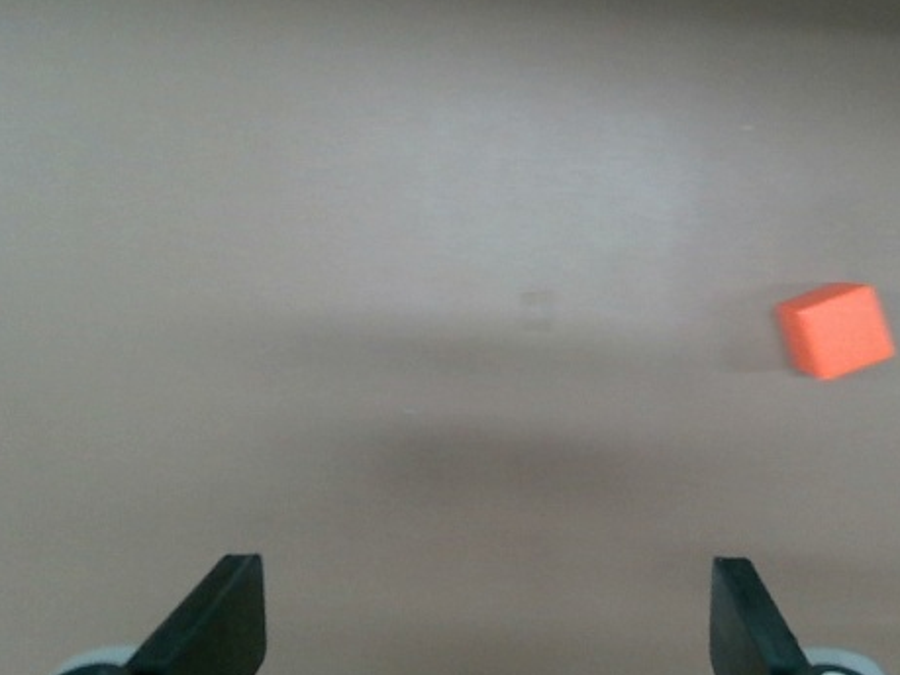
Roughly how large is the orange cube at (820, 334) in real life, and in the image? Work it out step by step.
Actual size ≈ 6.6 cm
Opposite edges: (787, 346), (883, 314)
Apparent size = √((883 - 787)² + (346 - 314)²) = 101 px
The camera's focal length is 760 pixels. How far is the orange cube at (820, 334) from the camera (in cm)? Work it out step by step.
Depth = focal length · actual size / apparent size = 760 · 6.6 / 101 = 49.7 cm
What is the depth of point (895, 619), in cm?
55.0
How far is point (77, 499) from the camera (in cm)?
53.7
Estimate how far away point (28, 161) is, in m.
0.52
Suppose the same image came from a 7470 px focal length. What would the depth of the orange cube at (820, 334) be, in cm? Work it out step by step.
Depth = focal length · actual size / apparent size = 7470 · 6.6 / 101 = 488.1 cm
